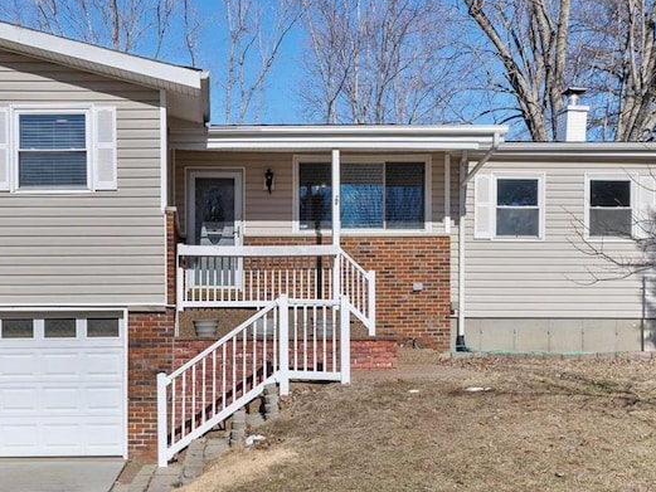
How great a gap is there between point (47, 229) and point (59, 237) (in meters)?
0.19

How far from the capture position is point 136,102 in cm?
969

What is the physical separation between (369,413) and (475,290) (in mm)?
6428

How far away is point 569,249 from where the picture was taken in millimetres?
13953

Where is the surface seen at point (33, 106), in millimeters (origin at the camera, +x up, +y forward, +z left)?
(1791, 9469, 3746)

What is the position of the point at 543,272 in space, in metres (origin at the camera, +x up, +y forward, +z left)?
(-0.48, 13.87, -3.62)

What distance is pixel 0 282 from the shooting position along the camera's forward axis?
922 cm

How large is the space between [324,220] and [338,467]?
24.0ft

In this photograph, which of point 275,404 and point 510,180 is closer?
point 275,404

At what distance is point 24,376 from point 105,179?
273 centimetres

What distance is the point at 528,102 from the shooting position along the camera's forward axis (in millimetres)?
21596

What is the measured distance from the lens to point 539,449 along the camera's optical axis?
595 cm

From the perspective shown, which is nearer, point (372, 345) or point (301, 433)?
point (301, 433)

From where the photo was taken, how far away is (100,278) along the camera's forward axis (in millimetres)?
9415

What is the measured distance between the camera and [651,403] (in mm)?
7773

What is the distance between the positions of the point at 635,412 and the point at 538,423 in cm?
109

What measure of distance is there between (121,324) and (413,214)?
18.4 ft

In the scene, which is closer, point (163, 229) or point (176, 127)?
point (163, 229)

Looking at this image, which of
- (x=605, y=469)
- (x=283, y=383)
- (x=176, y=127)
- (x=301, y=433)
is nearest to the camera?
(x=605, y=469)

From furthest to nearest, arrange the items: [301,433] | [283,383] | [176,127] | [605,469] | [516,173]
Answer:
[516,173] → [176,127] → [283,383] → [301,433] → [605,469]

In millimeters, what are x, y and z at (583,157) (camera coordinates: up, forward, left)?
(1468, 14026, -4269)

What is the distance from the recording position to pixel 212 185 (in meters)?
12.8

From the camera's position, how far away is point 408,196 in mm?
13173
